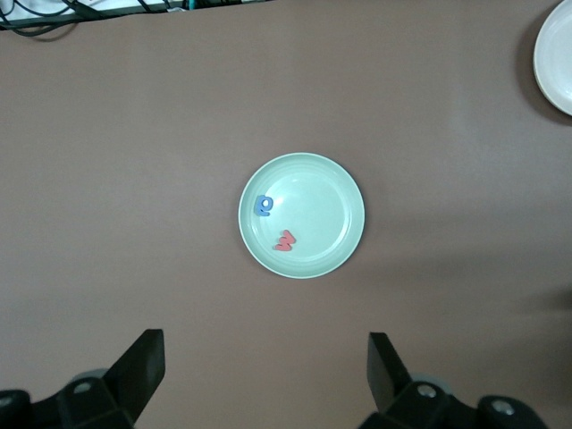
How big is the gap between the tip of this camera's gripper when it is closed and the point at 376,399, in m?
0.054

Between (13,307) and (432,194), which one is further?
(13,307)

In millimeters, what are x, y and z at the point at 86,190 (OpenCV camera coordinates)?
(-350, -48, 594)

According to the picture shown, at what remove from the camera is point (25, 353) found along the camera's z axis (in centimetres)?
61.3

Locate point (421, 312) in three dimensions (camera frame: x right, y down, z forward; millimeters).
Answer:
(219, 155, 570)

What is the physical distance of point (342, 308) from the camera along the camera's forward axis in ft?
1.895

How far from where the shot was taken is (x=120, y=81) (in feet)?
1.913

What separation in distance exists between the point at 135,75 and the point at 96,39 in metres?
0.091

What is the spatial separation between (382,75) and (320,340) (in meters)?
0.448

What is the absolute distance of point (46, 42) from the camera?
0.588m

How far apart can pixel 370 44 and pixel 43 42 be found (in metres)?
0.554

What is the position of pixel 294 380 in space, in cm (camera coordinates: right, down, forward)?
(1.0, 27.6, 58.8)

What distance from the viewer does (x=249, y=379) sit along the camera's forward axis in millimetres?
592

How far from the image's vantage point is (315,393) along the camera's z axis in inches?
23.11

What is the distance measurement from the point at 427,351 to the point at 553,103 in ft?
1.425

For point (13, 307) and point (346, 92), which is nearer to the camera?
point (346, 92)

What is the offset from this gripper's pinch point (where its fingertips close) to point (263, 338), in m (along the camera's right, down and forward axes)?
(-0.033, 0.141, 0.423)

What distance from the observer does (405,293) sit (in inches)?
22.46

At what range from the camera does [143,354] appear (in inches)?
5.08

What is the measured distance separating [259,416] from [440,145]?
1.796 feet

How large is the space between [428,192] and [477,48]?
0.791 feet

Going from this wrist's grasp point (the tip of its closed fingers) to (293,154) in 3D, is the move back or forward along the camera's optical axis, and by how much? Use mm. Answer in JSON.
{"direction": "forward", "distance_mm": 380}

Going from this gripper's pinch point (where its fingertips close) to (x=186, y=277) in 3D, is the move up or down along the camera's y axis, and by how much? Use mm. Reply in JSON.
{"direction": "down", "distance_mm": 39}

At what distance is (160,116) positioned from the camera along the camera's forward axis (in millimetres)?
581
